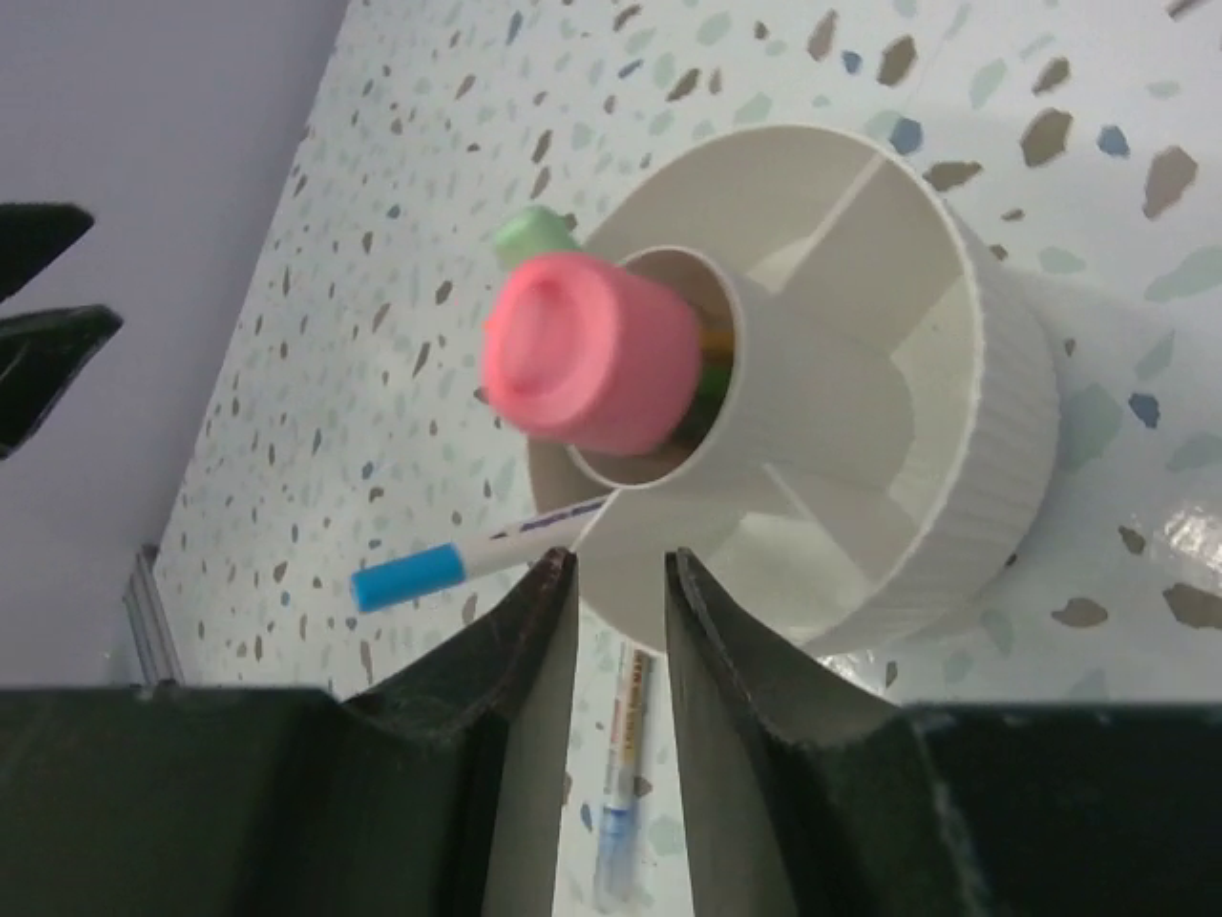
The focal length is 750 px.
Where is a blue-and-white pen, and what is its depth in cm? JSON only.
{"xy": [440, 568], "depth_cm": 21.3}
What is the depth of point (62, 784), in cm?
3.2
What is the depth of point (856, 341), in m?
0.218
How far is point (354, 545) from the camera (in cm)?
51.9
